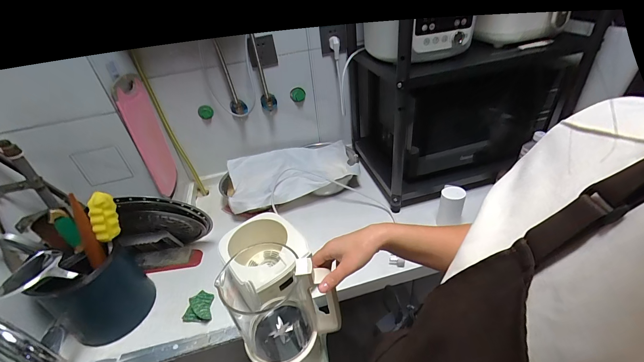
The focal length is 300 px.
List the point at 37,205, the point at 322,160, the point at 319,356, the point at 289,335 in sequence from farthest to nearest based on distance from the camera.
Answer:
1. the point at 322,160
2. the point at 37,205
3. the point at 319,356
4. the point at 289,335

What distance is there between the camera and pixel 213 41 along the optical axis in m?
0.84

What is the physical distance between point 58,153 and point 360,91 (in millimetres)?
812

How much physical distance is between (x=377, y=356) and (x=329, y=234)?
0.54m

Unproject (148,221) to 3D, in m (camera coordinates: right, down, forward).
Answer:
(-0.446, 0.104, 0.766)

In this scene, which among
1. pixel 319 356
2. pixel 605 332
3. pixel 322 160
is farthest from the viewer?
pixel 322 160

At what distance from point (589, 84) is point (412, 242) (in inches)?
30.06

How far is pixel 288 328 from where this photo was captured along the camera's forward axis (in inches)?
22.13

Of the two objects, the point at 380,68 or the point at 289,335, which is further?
the point at 380,68

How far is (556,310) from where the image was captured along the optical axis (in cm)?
20.1

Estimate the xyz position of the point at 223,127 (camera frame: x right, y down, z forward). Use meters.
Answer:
(-0.343, -0.186, 1.040)

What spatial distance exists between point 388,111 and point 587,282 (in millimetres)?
816

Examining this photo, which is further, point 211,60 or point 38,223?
point 211,60

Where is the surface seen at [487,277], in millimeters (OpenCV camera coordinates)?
(135, 79, 244)

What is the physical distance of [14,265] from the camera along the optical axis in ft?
2.02

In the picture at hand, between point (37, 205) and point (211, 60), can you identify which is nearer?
point (37, 205)

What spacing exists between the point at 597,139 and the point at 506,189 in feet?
0.25

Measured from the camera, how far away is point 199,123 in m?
1.03

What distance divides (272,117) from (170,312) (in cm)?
64.1

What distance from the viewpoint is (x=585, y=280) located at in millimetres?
191

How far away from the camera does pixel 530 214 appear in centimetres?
24.7

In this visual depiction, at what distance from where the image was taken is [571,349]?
18.2 centimetres

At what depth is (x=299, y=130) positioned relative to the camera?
1.14 meters
